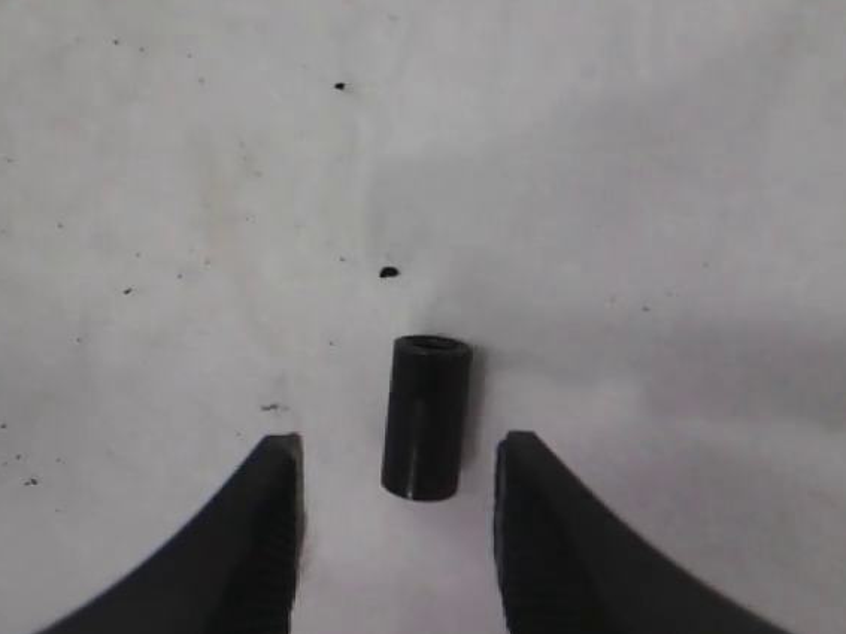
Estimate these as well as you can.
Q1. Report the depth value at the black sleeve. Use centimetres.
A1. 15.9

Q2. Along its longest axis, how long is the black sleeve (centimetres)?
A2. 3.7

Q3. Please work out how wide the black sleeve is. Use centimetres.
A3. 1.8

